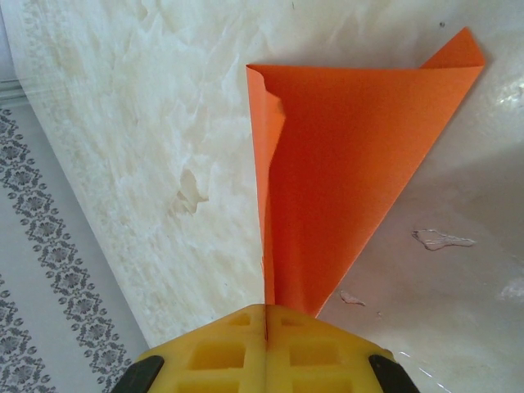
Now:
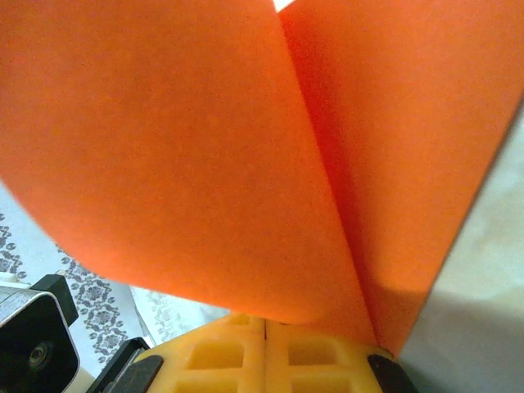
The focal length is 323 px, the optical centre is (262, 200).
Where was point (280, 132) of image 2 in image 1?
[297, 71]
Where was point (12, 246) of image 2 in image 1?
[33, 349]
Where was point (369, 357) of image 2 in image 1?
on the gripper
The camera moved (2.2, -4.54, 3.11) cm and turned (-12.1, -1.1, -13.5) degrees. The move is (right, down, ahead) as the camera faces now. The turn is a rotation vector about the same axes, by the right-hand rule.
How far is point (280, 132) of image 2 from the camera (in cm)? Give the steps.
In image 1: (297, 71)
Lens distortion: small
Without the rotation = (297, 71) rotated by (12.1, 1.1, 13.5) degrees = (349, -2)
Disparity in y = -2 − 132 = -134 px
Pixels from centre = -2 − 200 = -202 px
Depth = (focal length × move down − pixels from centre × move ahead) ÷ disparity = (323 × (-4.54) − (-202) × 3.11) ÷ (-134) = (-1466.42 − (-628.22)) ÷ (-134) = -838.2 ÷ (-134) = 6.3 cm
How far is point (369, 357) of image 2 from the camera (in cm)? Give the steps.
In image 1: it moves with the camera, so can't triangulate
Depth ≈ 6.3 cm
